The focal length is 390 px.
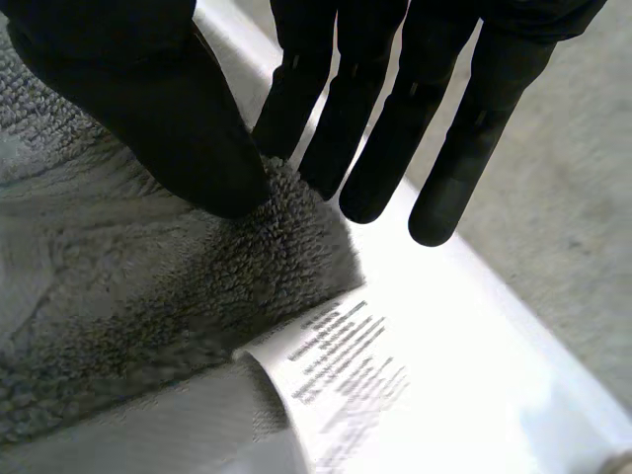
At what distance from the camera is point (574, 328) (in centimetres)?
55.5

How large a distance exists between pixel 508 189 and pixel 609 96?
16.2cm

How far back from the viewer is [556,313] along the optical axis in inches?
22.09

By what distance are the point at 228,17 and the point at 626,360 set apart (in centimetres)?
75.3

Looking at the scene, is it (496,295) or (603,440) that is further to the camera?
(496,295)

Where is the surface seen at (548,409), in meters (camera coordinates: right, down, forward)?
(0.201, 0.150, 0.329)

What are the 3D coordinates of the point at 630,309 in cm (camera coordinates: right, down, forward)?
(43.0, 10.3, 52.1)

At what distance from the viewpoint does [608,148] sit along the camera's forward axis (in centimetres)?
50.0

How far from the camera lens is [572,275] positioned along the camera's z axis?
0.544 meters

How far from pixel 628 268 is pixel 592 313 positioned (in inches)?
3.02

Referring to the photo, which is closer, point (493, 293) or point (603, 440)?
point (603, 440)

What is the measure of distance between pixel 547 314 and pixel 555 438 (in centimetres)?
31.9

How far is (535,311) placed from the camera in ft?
1.875

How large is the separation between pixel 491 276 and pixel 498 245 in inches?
2.22

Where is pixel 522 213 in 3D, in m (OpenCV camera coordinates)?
(0.302, -0.029, 0.556)

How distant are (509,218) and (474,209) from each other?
4.9cm

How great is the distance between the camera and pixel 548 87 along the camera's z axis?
1.690ft

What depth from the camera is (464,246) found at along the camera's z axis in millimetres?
579

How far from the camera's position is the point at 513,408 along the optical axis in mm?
279

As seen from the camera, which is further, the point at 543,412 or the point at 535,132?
the point at 535,132

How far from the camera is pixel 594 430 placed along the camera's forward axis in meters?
0.376
